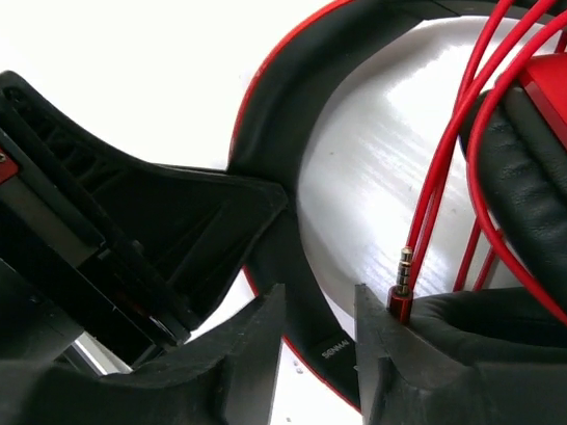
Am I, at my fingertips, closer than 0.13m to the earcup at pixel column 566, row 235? yes
